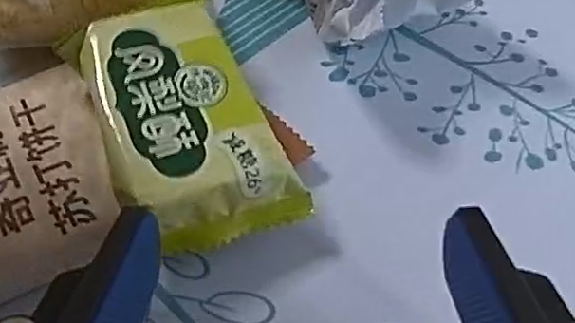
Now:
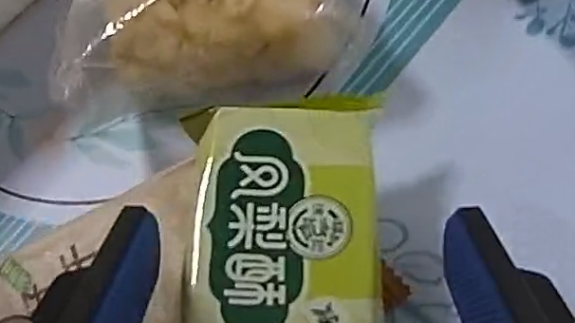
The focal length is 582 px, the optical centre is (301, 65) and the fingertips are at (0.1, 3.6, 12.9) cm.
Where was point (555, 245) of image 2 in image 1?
[324, 267]
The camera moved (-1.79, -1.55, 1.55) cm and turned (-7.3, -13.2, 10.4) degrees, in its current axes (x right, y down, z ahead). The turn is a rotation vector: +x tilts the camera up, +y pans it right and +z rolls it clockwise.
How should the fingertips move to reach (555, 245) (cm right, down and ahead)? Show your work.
In image 1: (324, 267)
Lens distortion: too large to triangulate
Estimated depth ~ 13.0 cm
Right of the camera ~ 6.3 cm
Down from the camera ~ 4.5 cm
From the fingertips = (right, down, depth) - fingertips = (6.3, 4.5, 13.0) - (0.1, 3.6, 12.9) = (6.2, 0.9, 0.1) cm
If I closed now, would that point be between the fingertips? no
